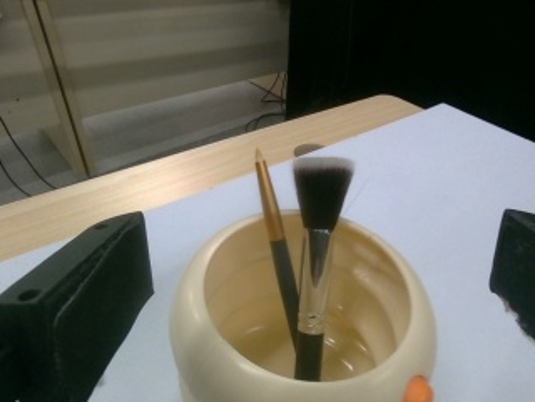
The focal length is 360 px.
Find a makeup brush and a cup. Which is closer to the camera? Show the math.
Makeup brush: pixel (321, 173), depth ≈ 15.1 cm
Cup: pixel (214, 355), depth ≈ 11.4 cm
Comparison: 11.4 < 15.1
Answer: cup
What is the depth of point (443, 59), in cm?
104.9
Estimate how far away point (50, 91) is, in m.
1.17
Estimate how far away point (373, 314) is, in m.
0.17
